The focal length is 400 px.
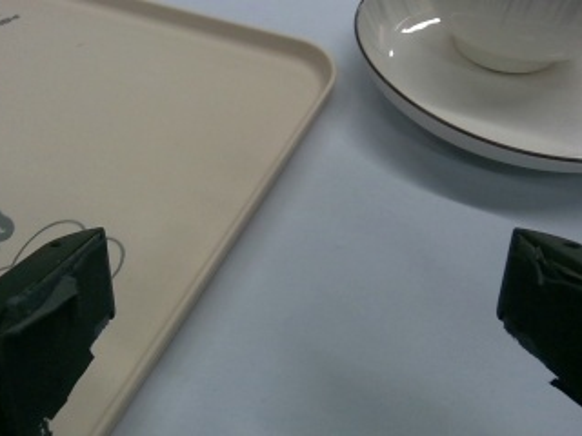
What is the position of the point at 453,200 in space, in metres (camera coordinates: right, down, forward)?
(0.077, -0.008, 0.191)

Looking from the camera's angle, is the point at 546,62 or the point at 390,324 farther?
the point at 546,62

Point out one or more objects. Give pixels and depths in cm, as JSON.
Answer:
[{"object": "saucer", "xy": [524, 118], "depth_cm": 21.2}]

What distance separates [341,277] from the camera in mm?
168

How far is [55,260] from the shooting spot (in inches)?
2.71

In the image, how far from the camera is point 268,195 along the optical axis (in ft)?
0.63

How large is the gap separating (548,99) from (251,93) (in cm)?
16.3

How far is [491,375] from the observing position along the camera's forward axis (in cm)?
14.7

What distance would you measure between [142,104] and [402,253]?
167 millimetres

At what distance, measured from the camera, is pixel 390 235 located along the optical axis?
0.590ft

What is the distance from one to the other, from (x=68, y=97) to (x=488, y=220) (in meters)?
0.24

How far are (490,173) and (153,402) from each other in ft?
0.60

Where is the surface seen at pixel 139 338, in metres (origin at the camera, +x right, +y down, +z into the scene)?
(-0.059, 0.047, 0.150)

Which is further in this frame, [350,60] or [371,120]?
[350,60]

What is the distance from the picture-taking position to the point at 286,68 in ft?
0.80

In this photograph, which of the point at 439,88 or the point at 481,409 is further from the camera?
the point at 439,88

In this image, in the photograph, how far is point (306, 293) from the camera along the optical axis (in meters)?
0.16

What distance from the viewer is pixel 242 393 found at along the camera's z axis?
14.2cm
